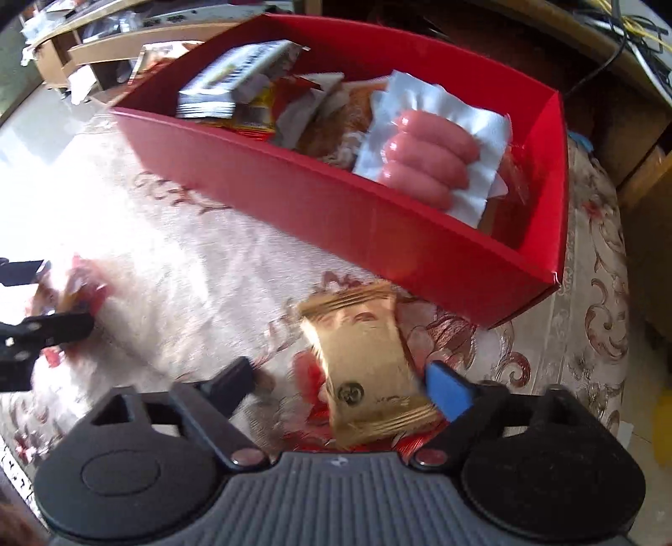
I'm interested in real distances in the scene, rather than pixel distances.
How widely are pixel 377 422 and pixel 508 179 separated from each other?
0.158 metres

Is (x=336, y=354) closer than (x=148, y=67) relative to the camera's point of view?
Yes

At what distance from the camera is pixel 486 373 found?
0.151m

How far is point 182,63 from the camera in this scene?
0.174 meters

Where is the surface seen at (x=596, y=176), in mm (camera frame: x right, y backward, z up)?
(239, -203, 108)

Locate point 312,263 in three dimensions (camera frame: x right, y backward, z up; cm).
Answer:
(-1.6, -17.5, 1.6)

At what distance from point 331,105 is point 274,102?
52mm

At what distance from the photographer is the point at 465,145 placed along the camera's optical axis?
133 mm

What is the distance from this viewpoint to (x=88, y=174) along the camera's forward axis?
207 millimetres

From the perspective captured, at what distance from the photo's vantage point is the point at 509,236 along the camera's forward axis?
0.564 feet

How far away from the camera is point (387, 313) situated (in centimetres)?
15.5

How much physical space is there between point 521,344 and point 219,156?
193 mm

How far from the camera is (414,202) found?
4.28 inches

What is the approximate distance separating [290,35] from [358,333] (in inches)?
10.89

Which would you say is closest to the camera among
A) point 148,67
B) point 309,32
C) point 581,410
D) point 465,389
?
point 581,410

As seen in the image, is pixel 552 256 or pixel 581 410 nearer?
pixel 581 410

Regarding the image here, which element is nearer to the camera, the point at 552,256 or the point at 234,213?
the point at 552,256

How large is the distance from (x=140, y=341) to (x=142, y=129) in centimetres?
13.2

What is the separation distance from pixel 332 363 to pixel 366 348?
1.8 centimetres

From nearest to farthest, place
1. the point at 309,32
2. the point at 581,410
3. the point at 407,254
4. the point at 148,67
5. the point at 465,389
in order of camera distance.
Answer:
the point at 581,410 → the point at 465,389 → the point at 407,254 → the point at 309,32 → the point at 148,67

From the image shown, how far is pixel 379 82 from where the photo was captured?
0.615 feet

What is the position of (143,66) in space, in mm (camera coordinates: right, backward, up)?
(-282, -293, 323)

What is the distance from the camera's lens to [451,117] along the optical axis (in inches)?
5.38
